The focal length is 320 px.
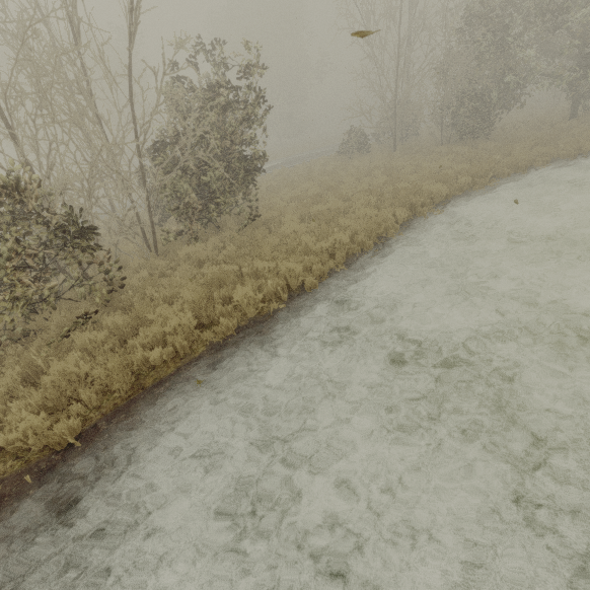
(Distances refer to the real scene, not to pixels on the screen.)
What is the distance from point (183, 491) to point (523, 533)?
3.46m

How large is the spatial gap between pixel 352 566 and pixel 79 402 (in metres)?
4.25

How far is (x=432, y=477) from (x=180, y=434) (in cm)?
314

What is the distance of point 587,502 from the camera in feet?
10.8

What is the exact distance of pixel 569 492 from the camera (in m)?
3.39

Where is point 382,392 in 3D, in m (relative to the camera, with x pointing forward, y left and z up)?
(4.66, -1.23, -1.38)

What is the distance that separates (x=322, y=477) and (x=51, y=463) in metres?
3.50

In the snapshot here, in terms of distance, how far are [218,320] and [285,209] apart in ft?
22.4

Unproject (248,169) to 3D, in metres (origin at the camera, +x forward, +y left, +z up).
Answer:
(10.98, 1.59, 4.28)

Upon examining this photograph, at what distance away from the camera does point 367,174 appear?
53.2 feet

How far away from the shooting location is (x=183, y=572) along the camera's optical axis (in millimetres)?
3077

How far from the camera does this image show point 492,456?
3.78 m

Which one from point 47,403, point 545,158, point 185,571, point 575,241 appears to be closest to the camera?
point 185,571

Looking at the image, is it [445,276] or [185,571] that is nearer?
[185,571]

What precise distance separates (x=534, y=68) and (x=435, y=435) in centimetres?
2056

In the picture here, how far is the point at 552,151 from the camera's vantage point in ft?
43.5

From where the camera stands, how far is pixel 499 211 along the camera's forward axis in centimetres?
987

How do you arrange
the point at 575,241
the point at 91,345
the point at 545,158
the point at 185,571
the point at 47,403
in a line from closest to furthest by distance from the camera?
1. the point at 185,571
2. the point at 47,403
3. the point at 91,345
4. the point at 575,241
5. the point at 545,158

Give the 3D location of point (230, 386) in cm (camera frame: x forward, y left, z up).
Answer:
(501, 100, -142)

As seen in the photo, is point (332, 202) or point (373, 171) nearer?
point (332, 202)

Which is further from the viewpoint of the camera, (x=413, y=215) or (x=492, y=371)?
(x=413, y=215)

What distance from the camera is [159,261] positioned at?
360 inches

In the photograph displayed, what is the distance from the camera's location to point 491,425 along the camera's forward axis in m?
4.08
